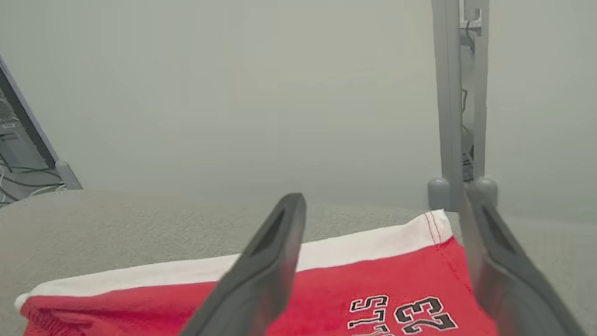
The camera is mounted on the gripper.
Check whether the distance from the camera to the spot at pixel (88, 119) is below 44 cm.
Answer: nope
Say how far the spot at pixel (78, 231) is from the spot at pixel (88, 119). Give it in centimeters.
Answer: The direct distance between the spot at pixel (78, 231) and the spot at pixel (88, 119) works out to 56.6 cm.
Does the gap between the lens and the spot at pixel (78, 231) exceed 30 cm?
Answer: yep
